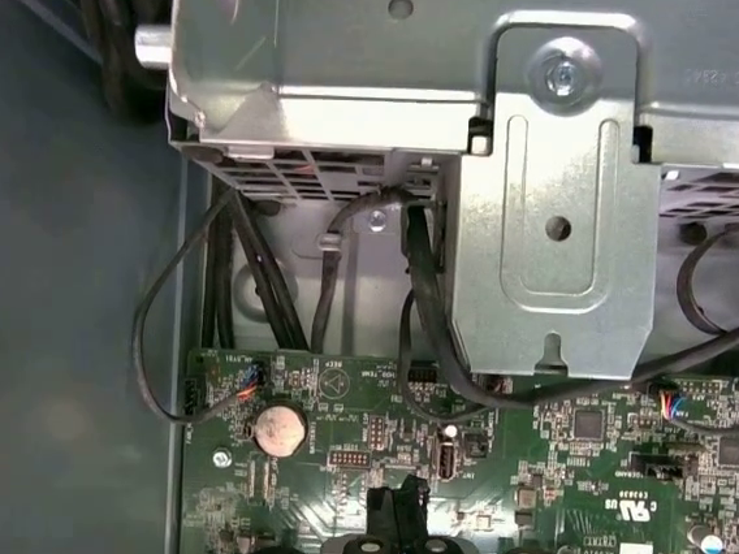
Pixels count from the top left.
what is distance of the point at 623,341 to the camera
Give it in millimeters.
It's roughly 124 mm from the lens.
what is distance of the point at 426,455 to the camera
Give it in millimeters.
It's roughly 206 mm from the lens.
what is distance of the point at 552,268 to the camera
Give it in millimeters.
It's roughly 124 mm from the lens.
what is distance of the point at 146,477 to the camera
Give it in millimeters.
It's roughly 180 mm from the lens.
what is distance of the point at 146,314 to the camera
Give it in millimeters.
It's roughly 169 mm from the lens.
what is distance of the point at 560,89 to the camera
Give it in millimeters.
It's roughly 126 mm from the lens.
